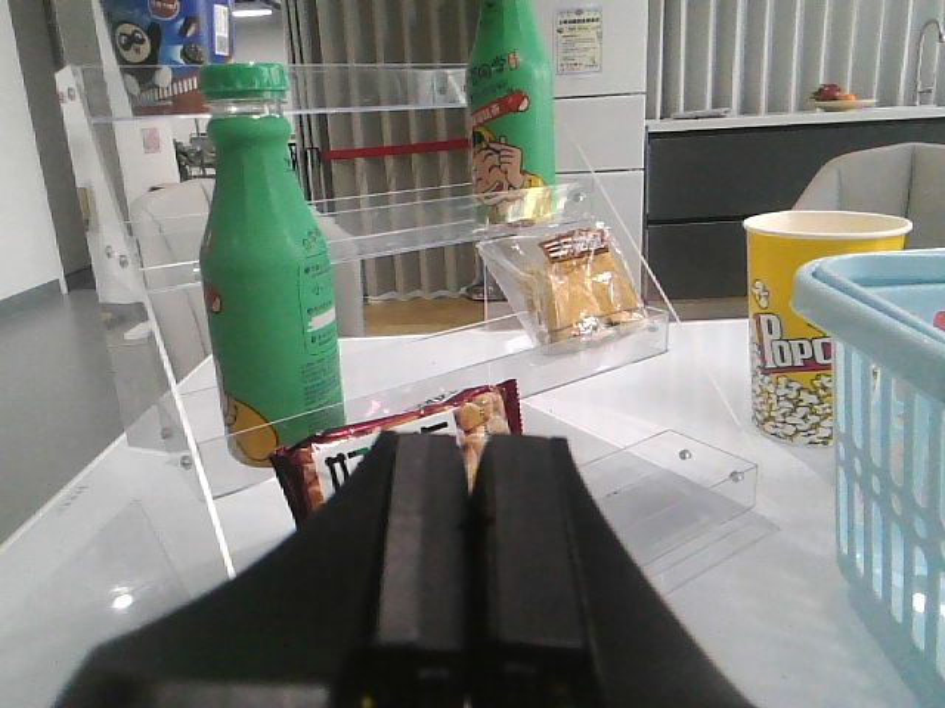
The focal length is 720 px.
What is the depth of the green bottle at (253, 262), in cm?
35.1
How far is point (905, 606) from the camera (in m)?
0.345
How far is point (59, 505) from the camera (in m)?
0.564
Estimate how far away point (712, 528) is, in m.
0.487
